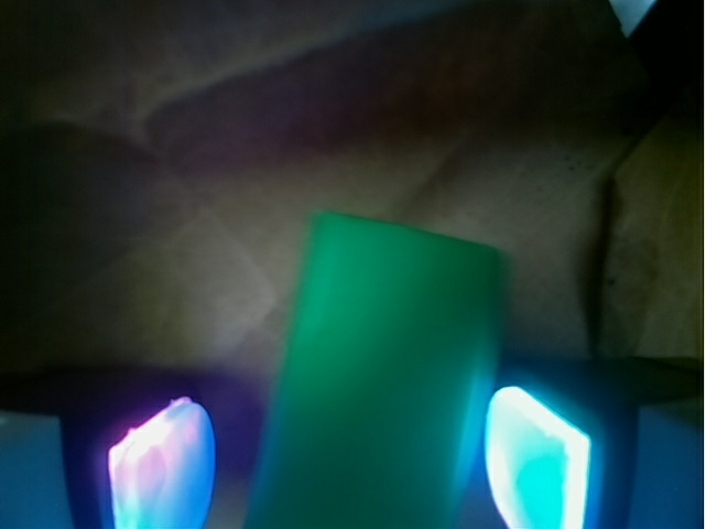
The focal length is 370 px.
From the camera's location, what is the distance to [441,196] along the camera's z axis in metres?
0.071

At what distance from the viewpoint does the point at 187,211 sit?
0.073 metres

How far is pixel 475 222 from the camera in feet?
0.232

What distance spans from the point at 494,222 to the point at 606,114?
32 mm

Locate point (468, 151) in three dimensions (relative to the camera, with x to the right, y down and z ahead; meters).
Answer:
(0.026, -0.023, 0.070)

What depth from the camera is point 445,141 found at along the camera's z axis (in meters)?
0.070

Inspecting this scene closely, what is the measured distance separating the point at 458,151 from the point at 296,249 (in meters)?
0.037

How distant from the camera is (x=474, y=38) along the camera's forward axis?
6.9 cm

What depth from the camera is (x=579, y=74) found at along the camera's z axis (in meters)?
0.069

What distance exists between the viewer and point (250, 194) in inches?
2.84

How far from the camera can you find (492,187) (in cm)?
7.0

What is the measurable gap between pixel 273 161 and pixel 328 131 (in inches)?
0.48

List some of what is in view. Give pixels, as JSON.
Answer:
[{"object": "green block", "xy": [386, 374]}]

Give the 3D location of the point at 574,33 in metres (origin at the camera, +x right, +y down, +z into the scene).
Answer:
(0.049, -0.048, 0.068)

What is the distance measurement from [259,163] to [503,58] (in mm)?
53
